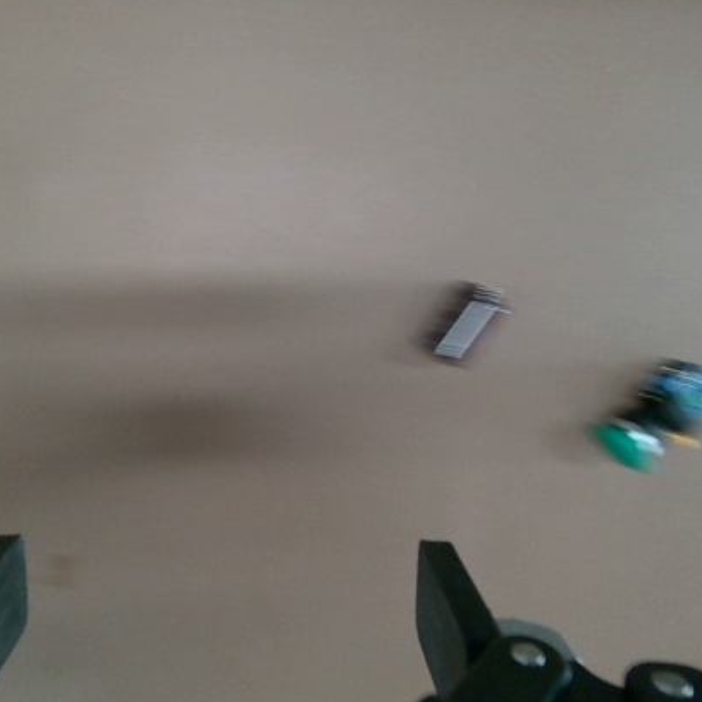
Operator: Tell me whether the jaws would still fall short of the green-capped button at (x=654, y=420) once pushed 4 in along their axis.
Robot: yes
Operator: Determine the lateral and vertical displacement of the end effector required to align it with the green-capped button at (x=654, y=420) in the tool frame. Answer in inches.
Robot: It's 10.7 in right and 1.8 in down in the gripper's frame.
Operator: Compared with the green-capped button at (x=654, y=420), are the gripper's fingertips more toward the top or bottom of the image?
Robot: The gripper's fingertips are nearer the bottom of the image than the green-capped button at (x=654, y=420).
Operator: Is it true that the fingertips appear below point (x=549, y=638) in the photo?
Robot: No.
